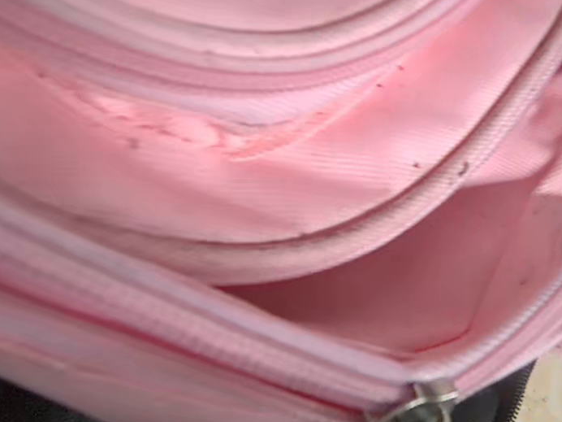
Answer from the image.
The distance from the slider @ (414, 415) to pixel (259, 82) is 6.4 cm.
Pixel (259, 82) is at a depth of 10.3 cm.
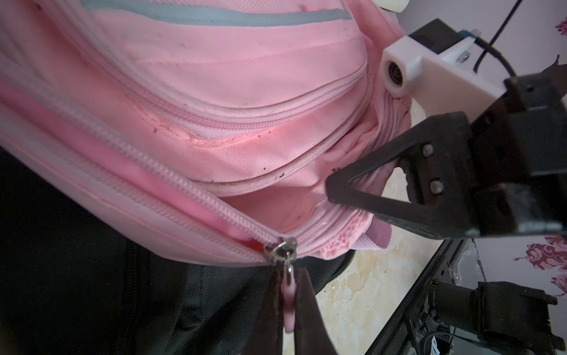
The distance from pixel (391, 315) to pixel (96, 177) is 40.0 cm.
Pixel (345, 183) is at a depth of 12.5 cm.
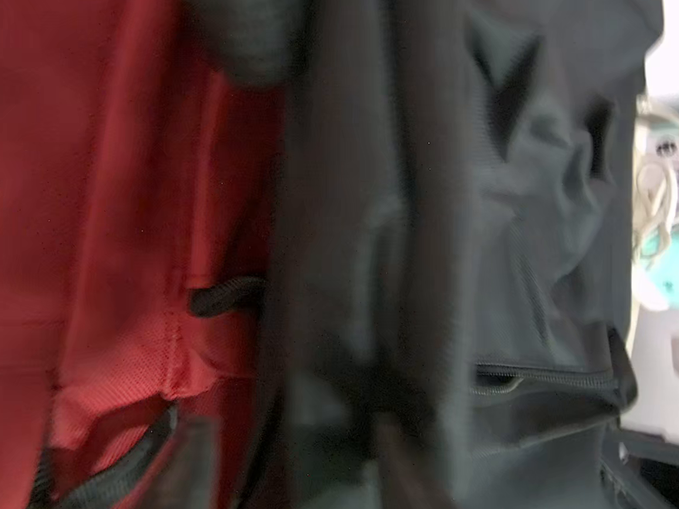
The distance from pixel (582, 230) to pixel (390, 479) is 18.1 cm.
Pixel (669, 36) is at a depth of 50.6 cm.
